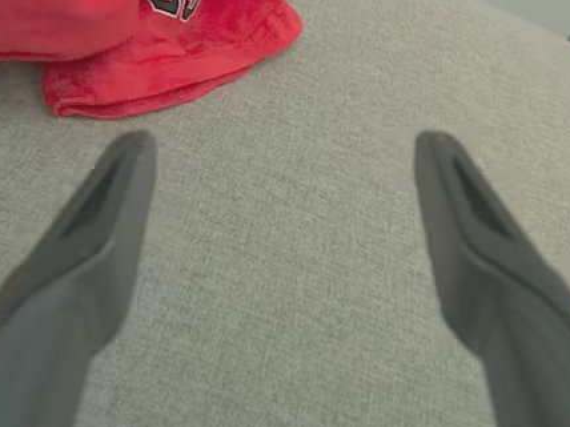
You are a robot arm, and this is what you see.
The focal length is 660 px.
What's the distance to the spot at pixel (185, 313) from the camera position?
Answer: 21.8 cm.
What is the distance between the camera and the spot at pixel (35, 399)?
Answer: 7.0 cm.
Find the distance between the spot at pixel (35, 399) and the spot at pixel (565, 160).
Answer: 33.2 cm.
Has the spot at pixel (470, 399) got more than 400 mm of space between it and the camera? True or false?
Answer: False.
